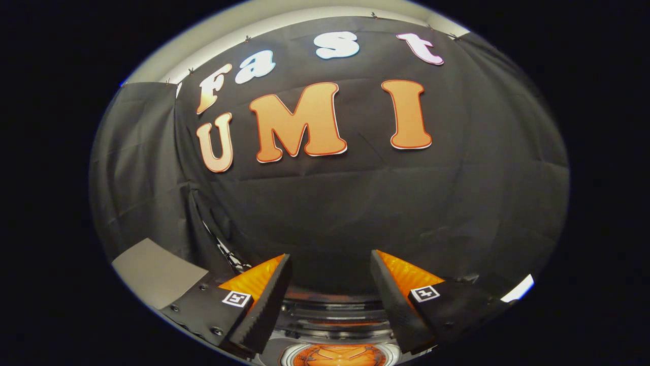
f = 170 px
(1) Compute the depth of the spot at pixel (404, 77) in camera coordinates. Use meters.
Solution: Roughly 0.447 meters.
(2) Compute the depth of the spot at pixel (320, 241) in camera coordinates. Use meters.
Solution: Roughly 0.725 meters.
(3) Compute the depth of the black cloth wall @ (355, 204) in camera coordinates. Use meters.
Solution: Roughly 0.628 meters.
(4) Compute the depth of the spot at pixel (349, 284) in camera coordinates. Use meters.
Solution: Roughly 0.800 meters.
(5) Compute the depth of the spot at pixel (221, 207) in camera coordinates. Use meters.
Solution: Roughly 0.881 meters.
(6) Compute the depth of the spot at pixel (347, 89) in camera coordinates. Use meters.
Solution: Roughly 0.503 meters.
